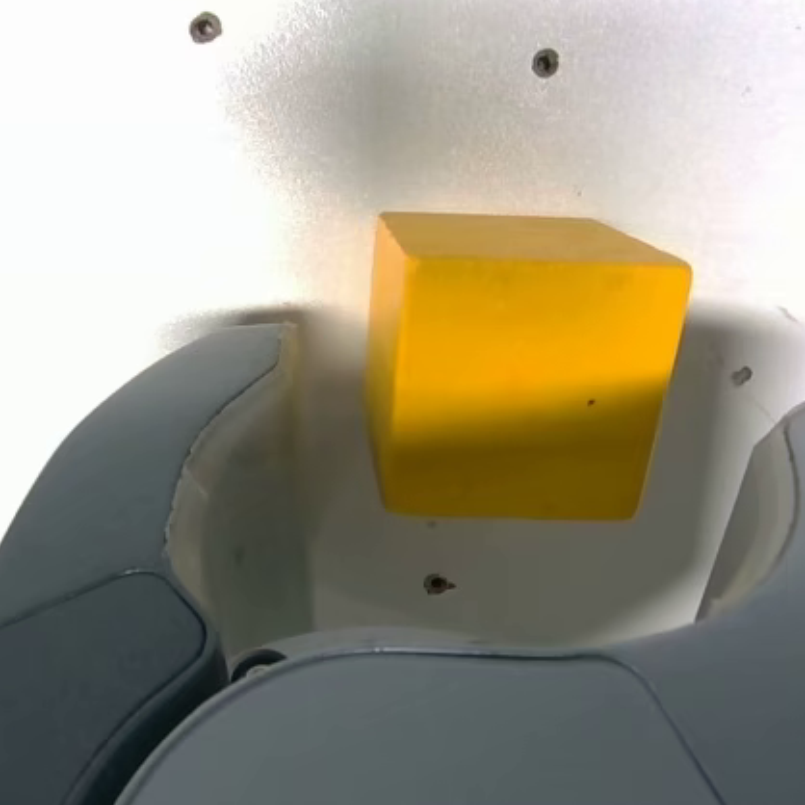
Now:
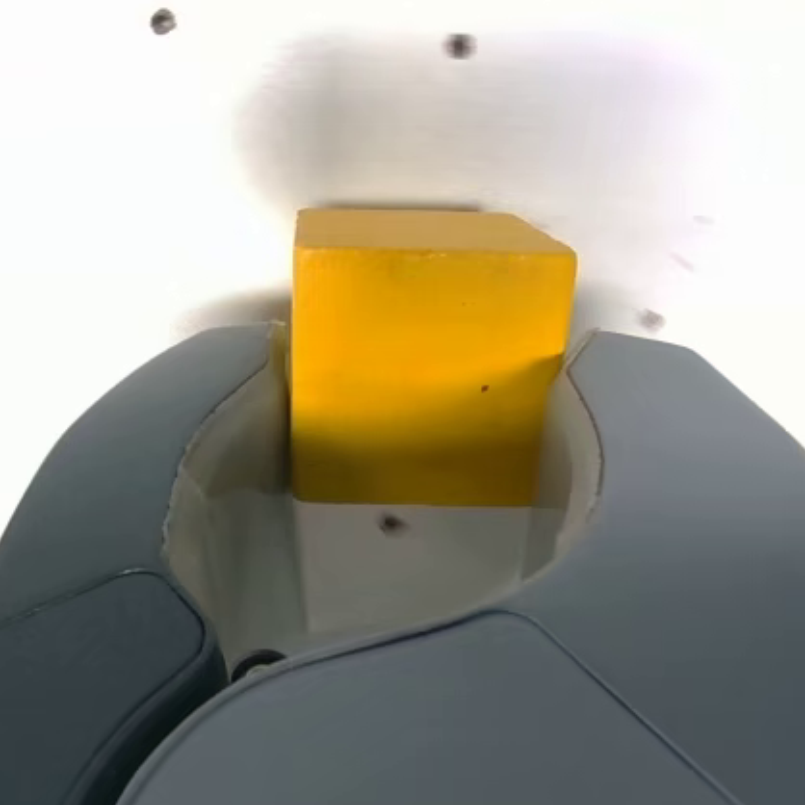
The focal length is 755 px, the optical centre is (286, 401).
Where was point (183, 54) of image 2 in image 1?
[226, 62]
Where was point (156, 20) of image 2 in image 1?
[198, 24]
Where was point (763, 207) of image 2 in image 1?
out of view
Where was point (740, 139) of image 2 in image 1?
out of view
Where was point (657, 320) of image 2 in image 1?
[745, 375]
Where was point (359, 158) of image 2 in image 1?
[422, 184]
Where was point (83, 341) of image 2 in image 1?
[106, 378]
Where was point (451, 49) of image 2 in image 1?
[537, 64]
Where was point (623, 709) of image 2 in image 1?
on the gripper
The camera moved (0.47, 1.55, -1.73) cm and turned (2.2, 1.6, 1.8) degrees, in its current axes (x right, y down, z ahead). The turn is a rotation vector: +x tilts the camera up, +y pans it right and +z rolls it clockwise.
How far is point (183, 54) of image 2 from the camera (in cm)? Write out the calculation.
Match in image 1: (226, 62)
Lens distortion: small
Corrected for the turn = (226, 62) rotated by (-2.2, -1.6, -1.8) degrees = (196, 98)
Disparity in y = 98 − 54 = 44 px
Pixels from centre = 98 − 401 = -303 px
Depth = (focal length × move down − pixels from centre × move ahead) ÷ disparity = (755 × 1.55 − (-303) × (-1.73)) ÷ 44 = (1170.25 − 524.19) ÷ 44 = 646.06 ÷ 44 = 14.7 cm
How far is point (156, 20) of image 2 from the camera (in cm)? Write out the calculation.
Match in image 1: (198, 24)
Lens distortion: small
Corrected for the turn = (198, 24) rotated by (-2.2, -1.6, -1.8) degrees = (167, 61)
Disparity in y = 61 − 20 = 41 px
Pixels from centre = 61 − 401 = -340 px
Depth = (focal length × move down − pixels from centre × move ahead) ÷ disparity = (755 × 1.55 − (-340) × (-1.73)) ÷ 41 = (1170.25 − 588.2) ÷ 41 = 582.05 ÷ 41 = 14.2 cm
